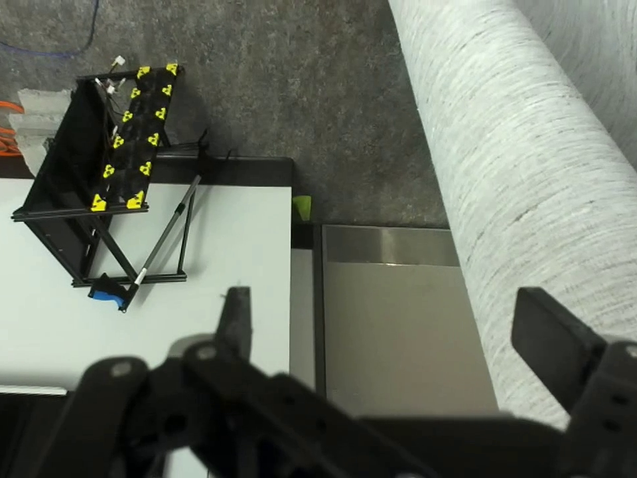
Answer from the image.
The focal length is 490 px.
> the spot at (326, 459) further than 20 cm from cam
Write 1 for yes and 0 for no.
0
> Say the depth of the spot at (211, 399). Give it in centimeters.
I'd estimate 10 cm.
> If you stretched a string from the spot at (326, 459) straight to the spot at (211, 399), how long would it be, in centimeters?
It comes to 4 cm.
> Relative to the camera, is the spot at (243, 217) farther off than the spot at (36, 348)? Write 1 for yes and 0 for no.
1
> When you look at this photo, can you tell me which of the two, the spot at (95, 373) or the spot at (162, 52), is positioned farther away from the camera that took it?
The spot at (162, 52) is more distant.
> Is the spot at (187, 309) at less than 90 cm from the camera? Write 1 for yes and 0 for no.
0
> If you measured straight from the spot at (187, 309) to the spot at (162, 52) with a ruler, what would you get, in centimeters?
Around 88 cm, point to point.
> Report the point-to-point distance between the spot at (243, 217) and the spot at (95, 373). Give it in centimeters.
About 171 cm apart.
